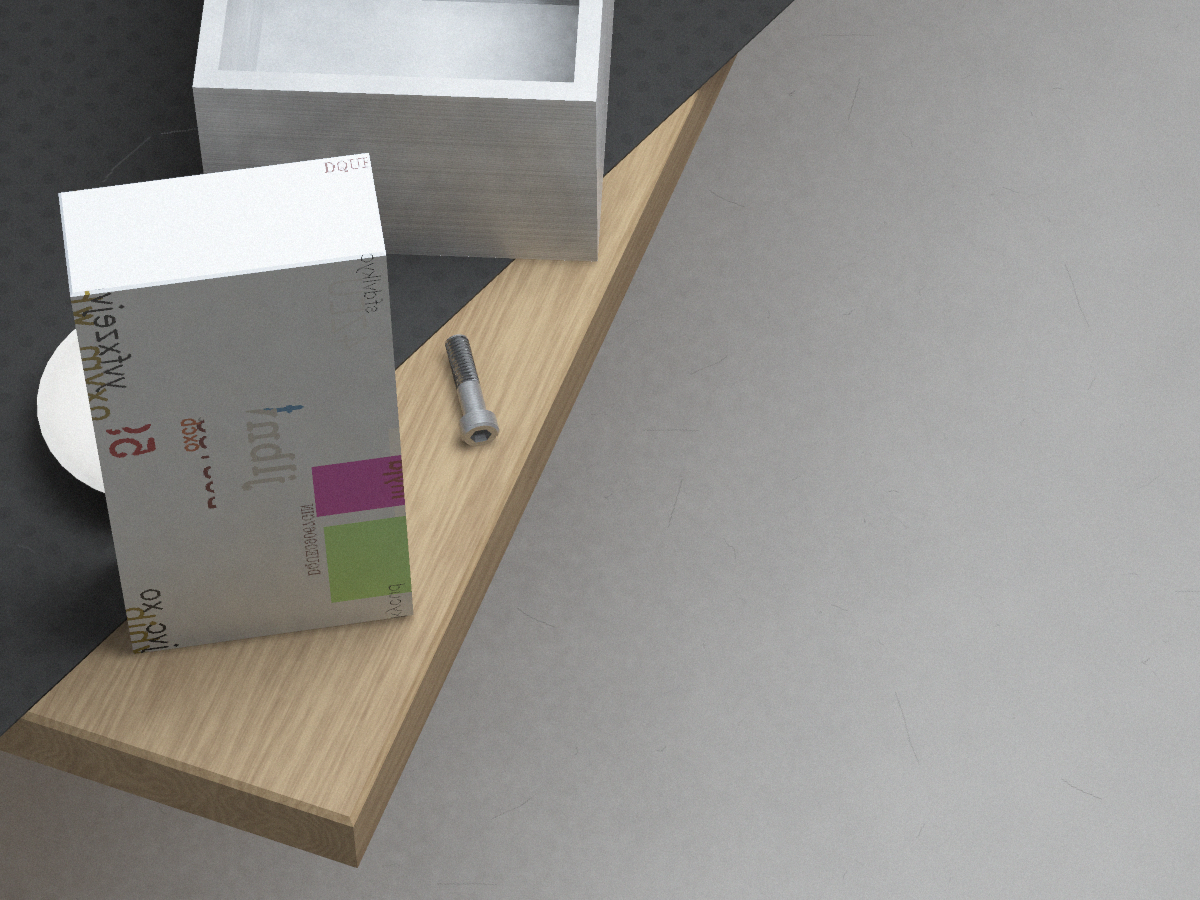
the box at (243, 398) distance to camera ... 1.22 metres
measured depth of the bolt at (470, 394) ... 1.37 metres
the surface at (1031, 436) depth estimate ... 2.12 metres
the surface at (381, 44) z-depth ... 1.46 metres
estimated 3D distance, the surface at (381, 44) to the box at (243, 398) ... 0.27 metres
